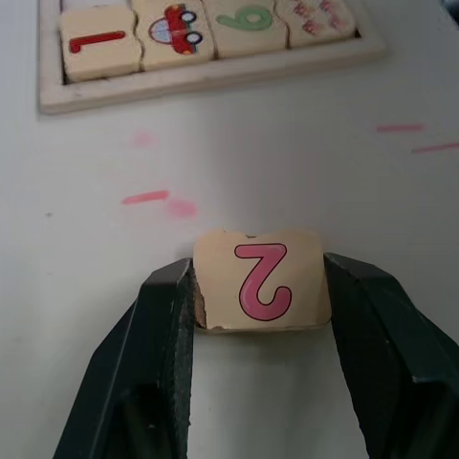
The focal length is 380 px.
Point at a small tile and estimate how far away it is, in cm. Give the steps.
Location: (101, 48)
Edge pixels: (62, 48), (135, 37)
Apparent size = √((135 - 62)² + (48 - 37)²) = 74 px
Actual size ≈ 2.7 cm
Distance = focal length · actual size / apparent size = 380 · 2.7 / 74 = 13.9 cm
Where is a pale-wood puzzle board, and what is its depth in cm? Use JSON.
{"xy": [58, 98], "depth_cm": 13.2}
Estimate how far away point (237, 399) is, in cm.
9.2
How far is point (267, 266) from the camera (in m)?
0.097
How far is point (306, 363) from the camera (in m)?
0.096
